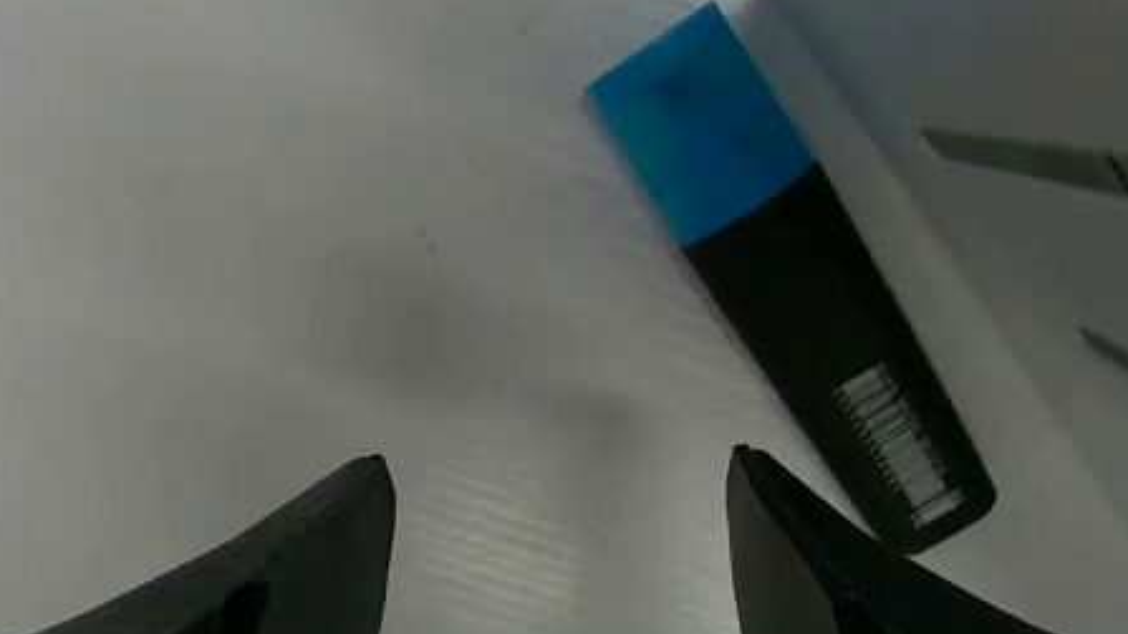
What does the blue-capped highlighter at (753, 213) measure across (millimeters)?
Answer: About 26 mm
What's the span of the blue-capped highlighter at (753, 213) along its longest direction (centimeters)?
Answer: About 10.3 cm
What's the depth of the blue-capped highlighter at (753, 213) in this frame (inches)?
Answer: About 6.5 in
